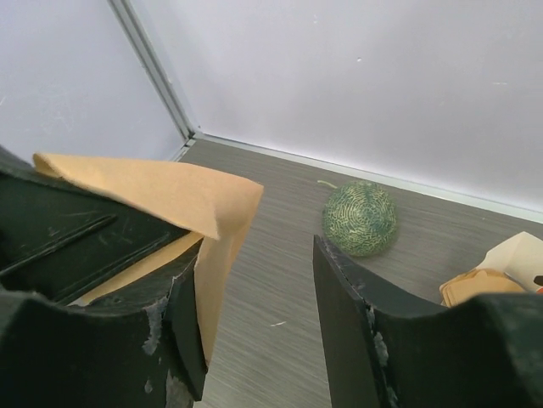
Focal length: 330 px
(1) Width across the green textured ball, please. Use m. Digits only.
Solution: 0.110
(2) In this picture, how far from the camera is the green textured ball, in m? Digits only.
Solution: 0.484
